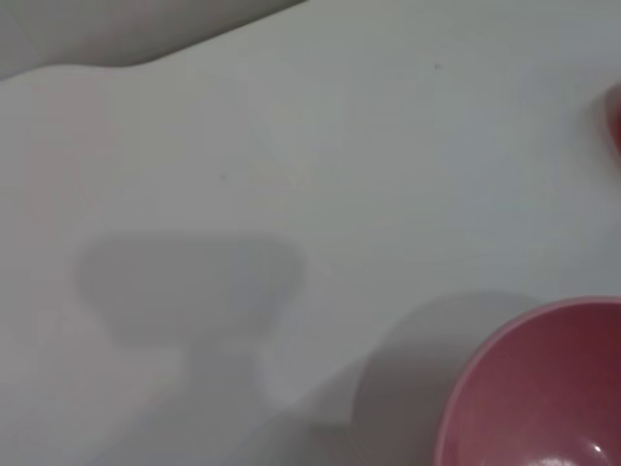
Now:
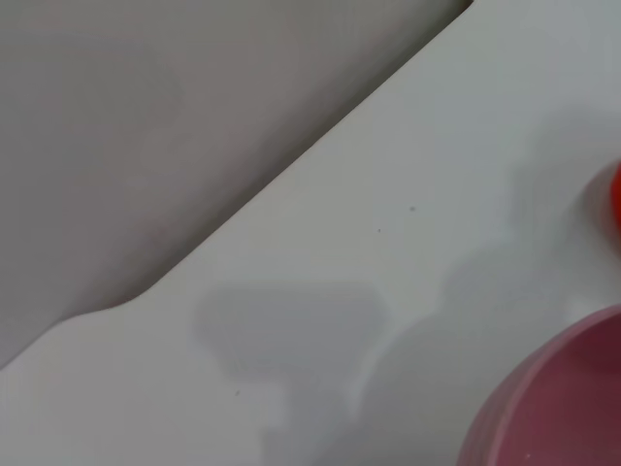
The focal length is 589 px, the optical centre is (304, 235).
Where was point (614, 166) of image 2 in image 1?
out of view
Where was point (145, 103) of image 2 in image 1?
out of view
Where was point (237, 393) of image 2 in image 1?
[227, 177]
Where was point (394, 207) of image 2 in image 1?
[421, 60]
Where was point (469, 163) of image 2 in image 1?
[500, 43]
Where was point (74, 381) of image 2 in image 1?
[56, 122]
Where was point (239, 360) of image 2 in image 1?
[235, 150]
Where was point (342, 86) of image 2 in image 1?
out of view
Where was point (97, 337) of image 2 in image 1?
[90, 90]
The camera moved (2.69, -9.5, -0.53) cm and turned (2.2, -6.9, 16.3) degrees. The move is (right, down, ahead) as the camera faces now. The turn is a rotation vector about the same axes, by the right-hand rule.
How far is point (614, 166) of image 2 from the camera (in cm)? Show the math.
Same point in image 1: out of view, so can't triangulate
Estimated depth ~ 34.6 cm
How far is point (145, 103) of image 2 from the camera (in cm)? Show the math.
Same point in image 1: out of view, so can't triangulate
Estimated depth ~ 29.0 cm
